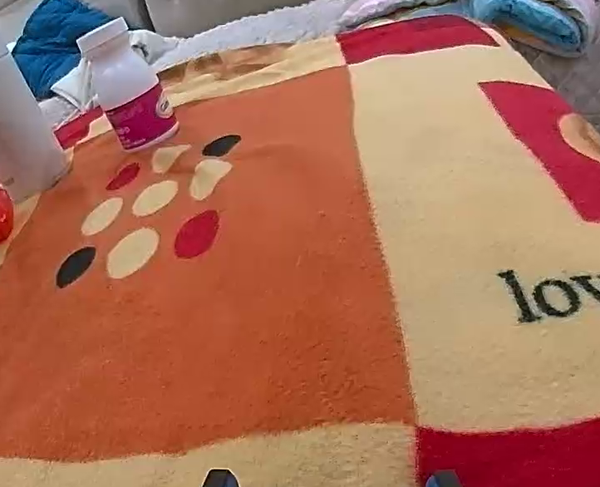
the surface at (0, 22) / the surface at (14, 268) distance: 205 centimeters
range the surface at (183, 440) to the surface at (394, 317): 8 centimeters
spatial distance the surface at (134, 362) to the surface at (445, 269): 12 centimeters
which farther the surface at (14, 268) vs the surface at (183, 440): the surface at (14, 268)
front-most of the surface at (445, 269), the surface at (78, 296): the surface at (445, 269)
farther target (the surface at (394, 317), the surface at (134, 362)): the surface at (134, 362)
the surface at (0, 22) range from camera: 176 centimeters
